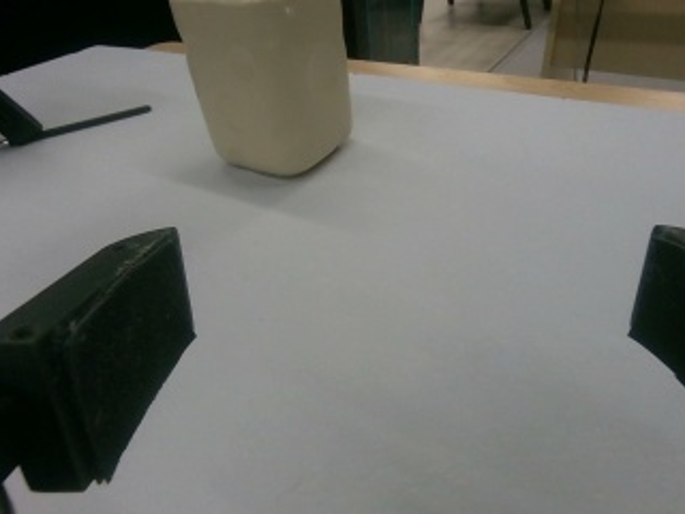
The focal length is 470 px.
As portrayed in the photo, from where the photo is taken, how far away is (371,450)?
0.523 ft

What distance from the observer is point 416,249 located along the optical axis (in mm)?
242

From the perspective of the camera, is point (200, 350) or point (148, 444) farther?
point (200, 350)

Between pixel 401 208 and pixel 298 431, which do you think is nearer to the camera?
pixel 298 431

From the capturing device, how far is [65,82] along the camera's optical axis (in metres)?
0.54

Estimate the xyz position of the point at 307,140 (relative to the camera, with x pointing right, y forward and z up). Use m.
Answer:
(-0.022, 0.300, 0.075)

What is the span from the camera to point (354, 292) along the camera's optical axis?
0.731ft

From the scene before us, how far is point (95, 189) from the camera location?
338 mm

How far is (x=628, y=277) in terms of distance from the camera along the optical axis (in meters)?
0.21

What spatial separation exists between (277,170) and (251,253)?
0.249ft

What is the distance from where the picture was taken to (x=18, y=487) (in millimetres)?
168

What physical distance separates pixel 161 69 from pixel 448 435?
1.768 feet

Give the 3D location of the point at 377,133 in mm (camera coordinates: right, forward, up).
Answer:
(28, 359, 95)

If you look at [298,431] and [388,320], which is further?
[388,320]

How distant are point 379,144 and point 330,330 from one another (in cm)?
18.3

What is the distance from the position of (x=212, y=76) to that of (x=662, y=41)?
1.44 m

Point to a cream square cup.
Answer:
(268, 73)

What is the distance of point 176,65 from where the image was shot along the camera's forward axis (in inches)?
22.11

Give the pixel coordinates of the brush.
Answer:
[86, 121]
